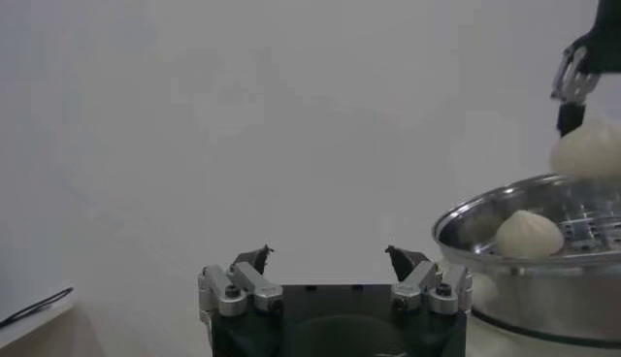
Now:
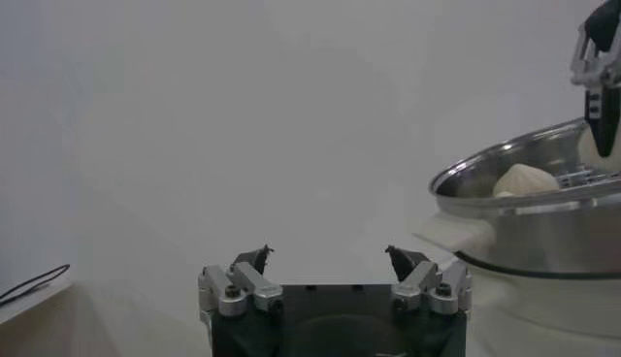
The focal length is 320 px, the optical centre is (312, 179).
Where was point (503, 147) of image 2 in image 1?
[504, 191]
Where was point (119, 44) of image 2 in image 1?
[135, 74]
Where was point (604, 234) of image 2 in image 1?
[603, 302]
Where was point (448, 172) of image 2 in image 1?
[450, 214]
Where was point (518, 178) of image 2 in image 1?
[521, 224]
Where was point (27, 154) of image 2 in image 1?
[40, 176]
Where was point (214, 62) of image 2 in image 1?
[226, 94]
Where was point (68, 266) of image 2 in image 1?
[70, 290]
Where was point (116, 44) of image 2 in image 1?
[133, 74]
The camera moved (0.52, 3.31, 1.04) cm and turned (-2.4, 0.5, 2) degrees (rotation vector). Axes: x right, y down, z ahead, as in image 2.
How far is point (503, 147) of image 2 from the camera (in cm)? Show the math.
Same point in image 1: (504, 191)
Lens distortion: small
Corrected for the turn = (504, 191) rotated by (2.4, -0.5, -2) degrees = (500, 171)
Disparity in y = 171 - 147 = 24 px
Pixels from centre = 171 - 179 = -8 px
Depth = (focal length * move down - pixels from centre * move ahead) / disparity = (320 * 3.31 - (-8) * 1.04) / 24 = (1059.2 - (-8.32)) / 24 = 1067.52 / 24 = 44.5 cm
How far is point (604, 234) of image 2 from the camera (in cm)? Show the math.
Same point in image 1: (603, 302)
Lens distortion: small
Corrected for the turn = (603, 302) rotated by (2.4, -0.5, -2) degrees = (598, 276)
Disparity in y = 276 - 234 = 42 px
Pixels from centre = 276 - 179 = 97 px
Depth = (focal length * move down - pixels from centre * move ahead) / disparity = (320 * 3.31 - 97 * 1.04) / 42 = (1059.2 - 100.88) / 42 = 958.32 / 42 = 22.8 cm
